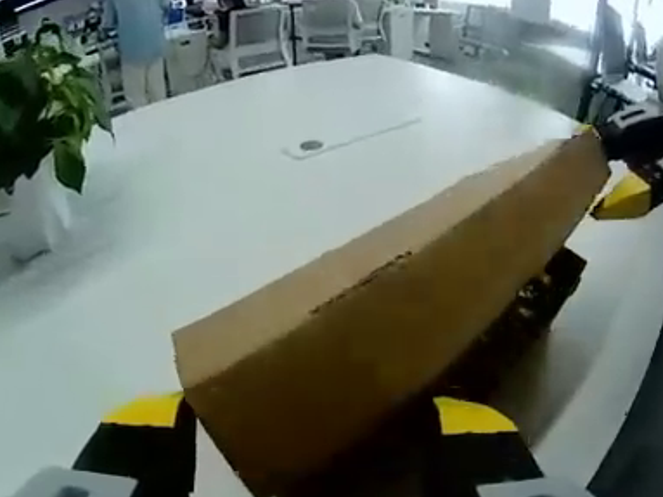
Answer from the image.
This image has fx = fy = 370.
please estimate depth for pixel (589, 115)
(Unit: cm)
I'd say 93.2 centimetres.
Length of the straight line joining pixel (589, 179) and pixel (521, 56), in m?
Roughly 2.933 metres.
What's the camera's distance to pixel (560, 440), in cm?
I'd estimate 22.8 centimetres.
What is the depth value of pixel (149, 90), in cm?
The camera is 238.0 centimetres from pixel (149, 90).
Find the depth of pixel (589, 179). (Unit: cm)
Close to 19.1 centimetres.
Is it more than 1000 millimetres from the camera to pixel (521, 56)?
yep
